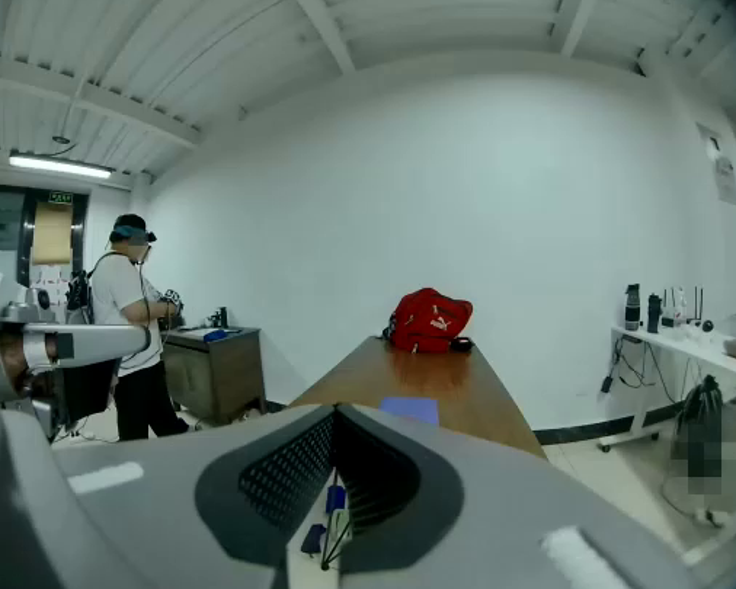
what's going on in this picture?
it's a wide view of a white-walled room with a bag on a wooden table, a person wearing headgear standing on the left, and a white desk with bottles and cables on the right.
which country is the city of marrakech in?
morocco
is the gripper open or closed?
can't tell, no gripper jaws are clearly visible
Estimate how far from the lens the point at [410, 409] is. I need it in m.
0.53
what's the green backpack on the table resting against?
the backpack is red, not green
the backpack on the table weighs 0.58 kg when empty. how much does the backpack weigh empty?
it weighs 0.58 kg when empty.
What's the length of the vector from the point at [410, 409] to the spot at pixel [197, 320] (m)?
2.21
